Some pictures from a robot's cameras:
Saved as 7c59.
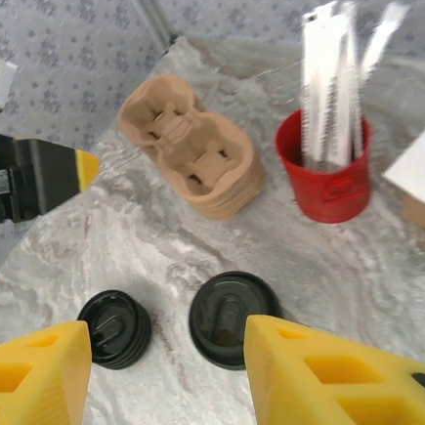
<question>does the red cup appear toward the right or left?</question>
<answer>right</answer>
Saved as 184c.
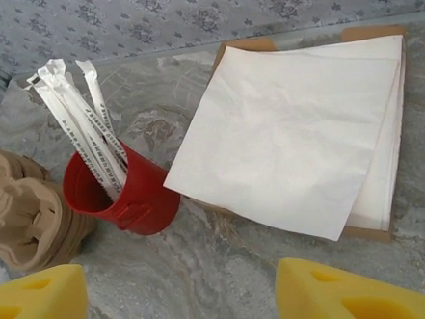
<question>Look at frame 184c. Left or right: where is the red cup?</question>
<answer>left</answer>
